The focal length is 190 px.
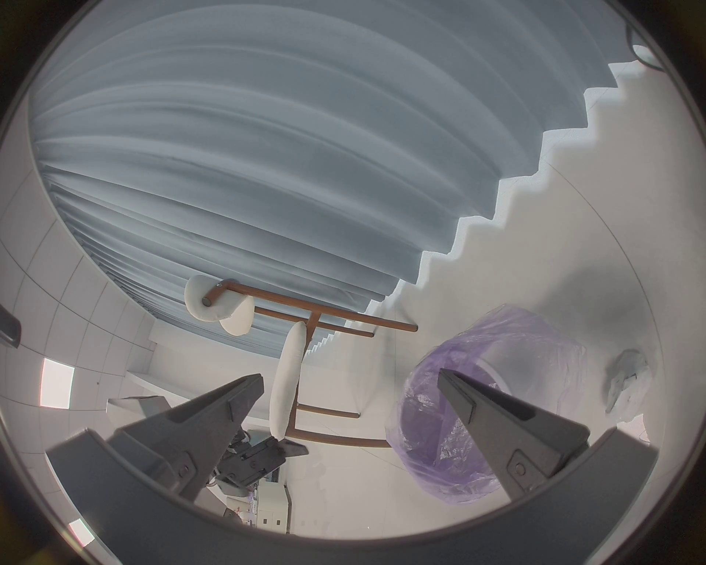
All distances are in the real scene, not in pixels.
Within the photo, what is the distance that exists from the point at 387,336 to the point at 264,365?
8.942ft

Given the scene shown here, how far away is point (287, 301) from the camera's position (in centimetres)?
55.9

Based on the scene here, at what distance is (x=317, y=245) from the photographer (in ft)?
2.074

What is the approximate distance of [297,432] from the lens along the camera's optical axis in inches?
18.00

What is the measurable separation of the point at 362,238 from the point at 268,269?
0.488m

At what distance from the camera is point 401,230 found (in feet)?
1.956

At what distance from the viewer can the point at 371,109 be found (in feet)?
0.992

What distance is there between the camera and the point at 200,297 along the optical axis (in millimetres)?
410

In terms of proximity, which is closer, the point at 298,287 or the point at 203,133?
the point at 203,133

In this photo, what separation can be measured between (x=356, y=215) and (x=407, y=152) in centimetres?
27.1

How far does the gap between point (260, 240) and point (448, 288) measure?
708mm

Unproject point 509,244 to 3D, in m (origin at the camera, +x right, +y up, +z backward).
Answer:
(0.421, 0.108, -0.417)

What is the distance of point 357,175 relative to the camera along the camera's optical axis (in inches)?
18.48

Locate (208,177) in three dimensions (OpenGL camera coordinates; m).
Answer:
(-0.473, 0.350, -0.484)

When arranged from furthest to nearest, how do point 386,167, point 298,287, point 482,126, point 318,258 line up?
point 298,287 > point 318,258 > point 386,167 > point 482,126

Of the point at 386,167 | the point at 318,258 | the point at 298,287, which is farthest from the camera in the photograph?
the point at 298,287

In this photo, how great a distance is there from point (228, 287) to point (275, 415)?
0.381m

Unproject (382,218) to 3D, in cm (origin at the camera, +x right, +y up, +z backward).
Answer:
(9.1, 19.7, -55.0)

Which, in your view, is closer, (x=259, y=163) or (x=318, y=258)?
(x=259, y=163)

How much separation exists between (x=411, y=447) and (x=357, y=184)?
22.96 inches

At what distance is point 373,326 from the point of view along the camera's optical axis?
1.025m

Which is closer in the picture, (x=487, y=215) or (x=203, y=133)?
(x=203, y=133)

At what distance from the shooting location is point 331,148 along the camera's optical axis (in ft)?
1.417
